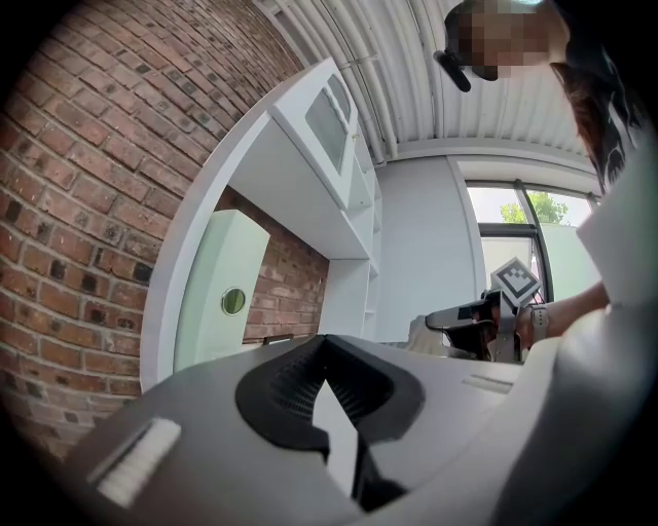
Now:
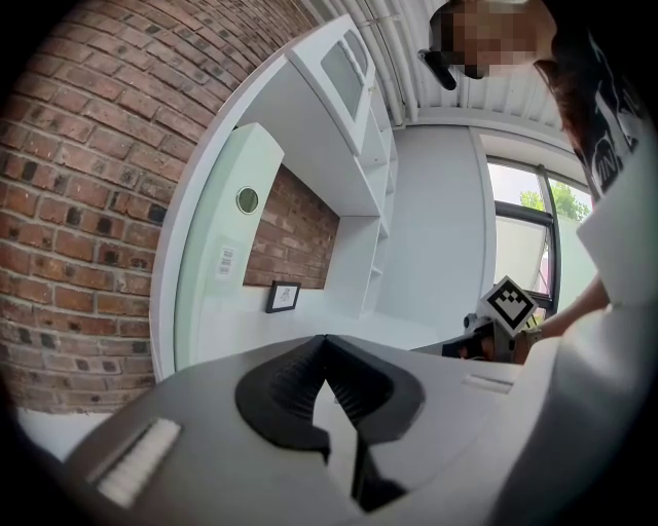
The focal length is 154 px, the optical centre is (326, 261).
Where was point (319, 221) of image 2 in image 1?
[309, 266]
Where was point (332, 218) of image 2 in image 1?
[322, 261]
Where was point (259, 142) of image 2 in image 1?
[239, 231]
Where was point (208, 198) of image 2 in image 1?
[189, 302]
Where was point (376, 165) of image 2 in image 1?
[362, 208]
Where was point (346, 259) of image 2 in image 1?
[339, 303]
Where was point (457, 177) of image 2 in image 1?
[439, 207]
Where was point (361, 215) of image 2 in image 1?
[350, 258]
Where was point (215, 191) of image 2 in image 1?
[196, 295]
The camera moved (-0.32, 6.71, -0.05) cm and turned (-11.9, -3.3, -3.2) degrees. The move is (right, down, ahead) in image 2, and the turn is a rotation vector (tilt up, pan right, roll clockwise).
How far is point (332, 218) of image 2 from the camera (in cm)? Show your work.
Same point in image 1: (322, 261)
Lens distortion: small
Corrected for the turn = (322, 261) rotated by (11.9, 3.3, 3.2) degrees = (332, 229)
Parallax in y = 229 − 218 = 11 px
Pixels from centre = 229 − 261 = -32 px
Depth = (focal length × move down − pixels from centre × move ahead) / parallax = (154 × 6.71 − (-32) × (-0.05)) / 11 = (1033.34 − 1.6) / 11 = 1031.74 / 11 = 93.8 cm
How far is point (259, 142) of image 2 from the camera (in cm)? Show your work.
Same point in image 1: (239, 231)
Lens distortion: too large to triangulate
Estimated depth ≈ 13.8 cm
